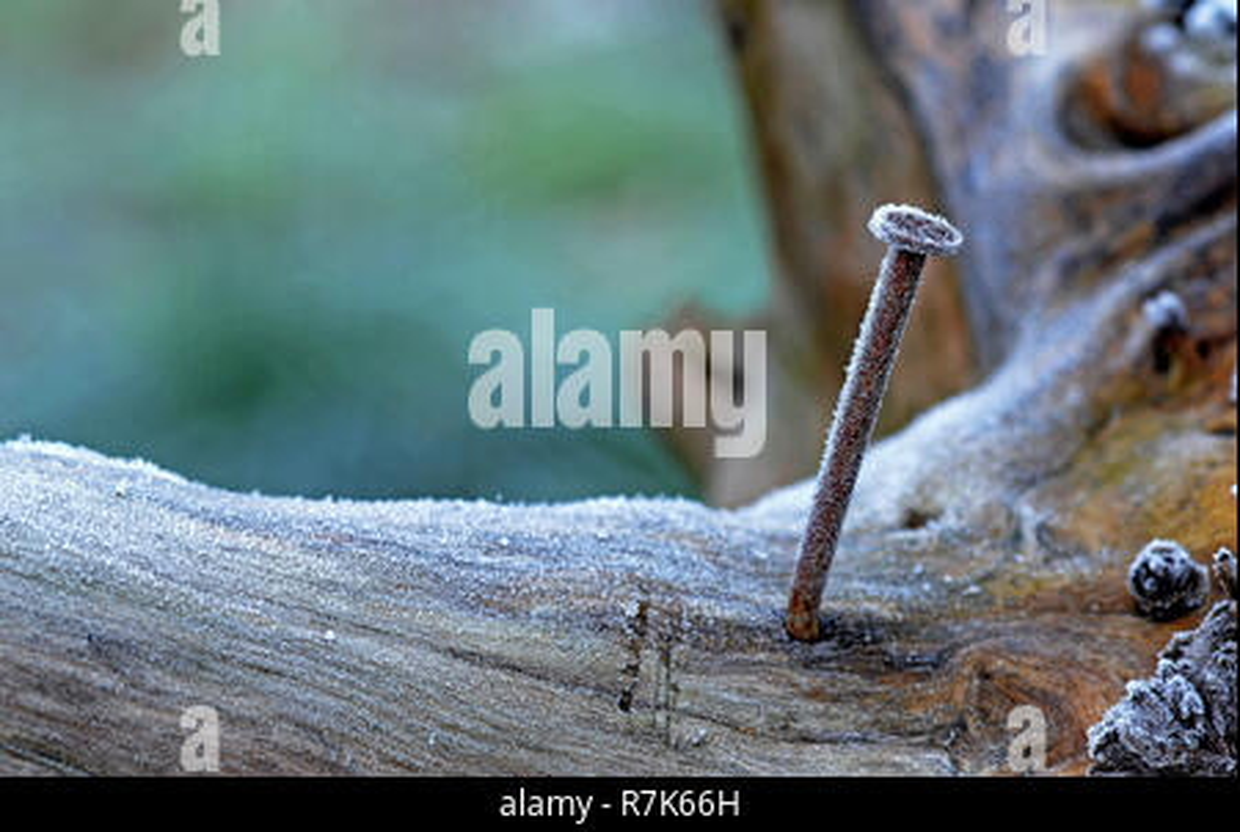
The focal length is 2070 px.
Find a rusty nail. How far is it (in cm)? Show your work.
Location: (863, 392)
Opposite edges: (792, 635), (918, 210)
Span in pixels = sqrt((918 - 792)^2 + (635 - 210)^2) = 443 px
Physical span: about 5.5 cm
Distance = focal length * physical span / span in pixels = 2070 * 5.5 / 443 = 25.7 cm
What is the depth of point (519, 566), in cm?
26.9
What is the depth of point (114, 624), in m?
0.24
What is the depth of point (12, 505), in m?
0.25
